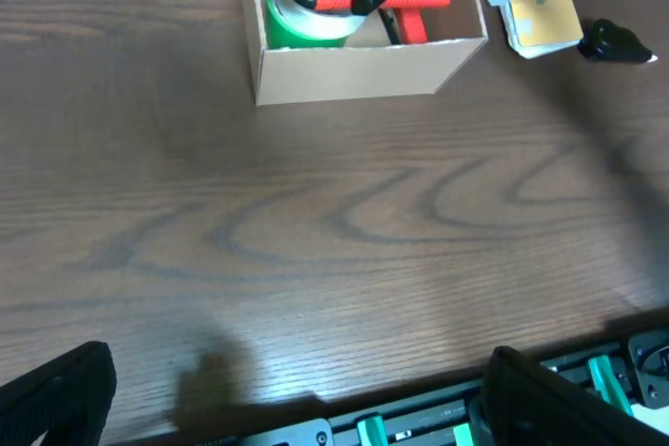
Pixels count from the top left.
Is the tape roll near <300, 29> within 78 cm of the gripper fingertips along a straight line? Yep.
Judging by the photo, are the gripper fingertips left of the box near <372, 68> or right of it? Left.
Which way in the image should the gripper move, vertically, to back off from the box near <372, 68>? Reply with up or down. Down.
